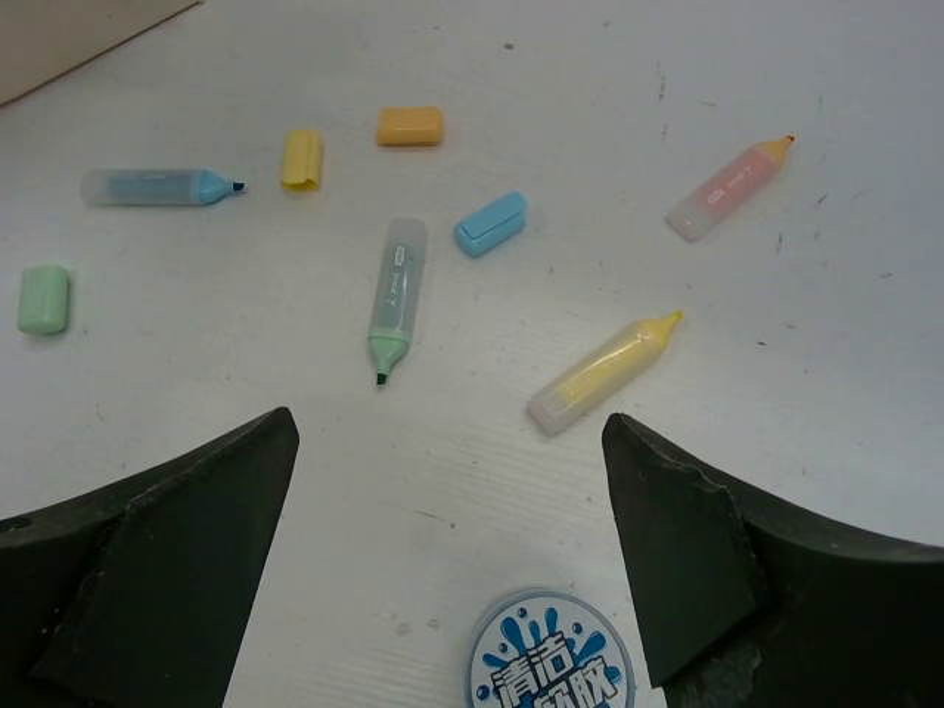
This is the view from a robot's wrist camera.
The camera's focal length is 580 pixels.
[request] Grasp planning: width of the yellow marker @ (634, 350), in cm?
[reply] 2.5
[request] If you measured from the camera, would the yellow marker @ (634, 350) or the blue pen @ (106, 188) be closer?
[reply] yellow marker
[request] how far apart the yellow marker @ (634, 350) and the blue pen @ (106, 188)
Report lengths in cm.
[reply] 34.1
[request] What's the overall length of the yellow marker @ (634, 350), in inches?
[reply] 4.1
